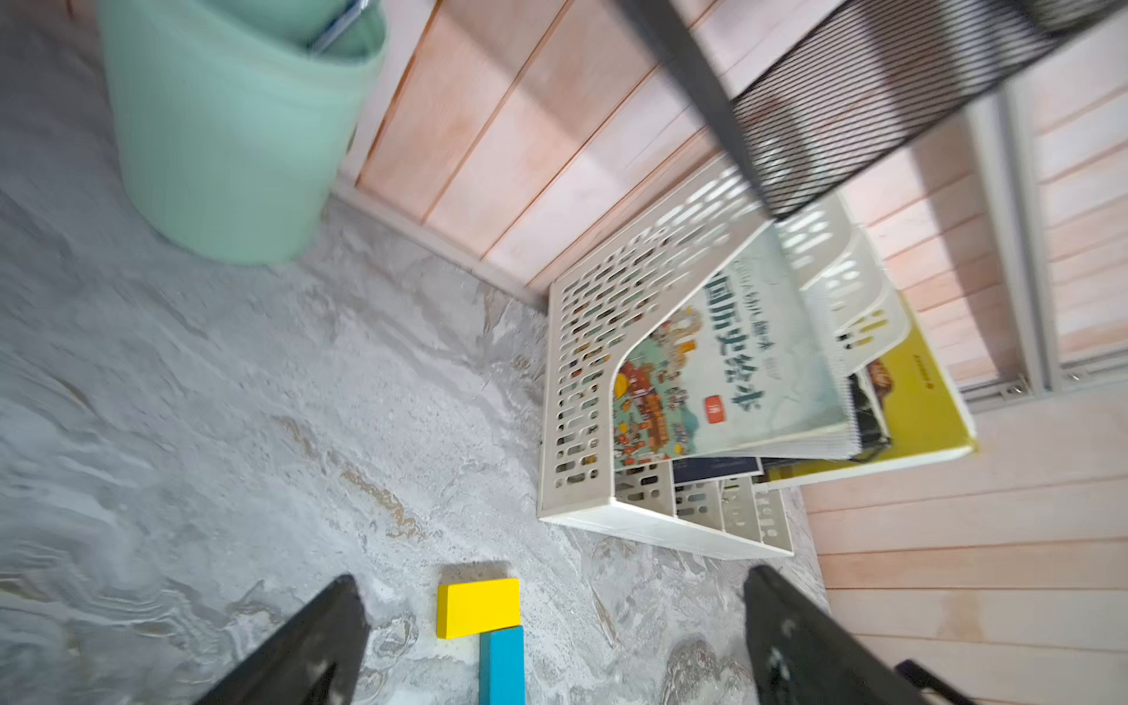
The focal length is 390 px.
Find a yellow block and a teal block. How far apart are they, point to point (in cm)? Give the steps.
Yellow block: at (479, 608), depth ≈ 27.7 cm
Teal block: at (503, 644), depth ≈ 28.0 cm
Difference across the image ≈ 3.1 cm
Depth difference = 28.0 - 27.7 = 0.3 cm
Straight-line distance = √(difference across the image² + depth difference²) = √(3.1² + 0.3²) = 3.1 cm
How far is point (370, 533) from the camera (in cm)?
26.1
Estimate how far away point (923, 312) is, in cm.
51.6
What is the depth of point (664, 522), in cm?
34.1
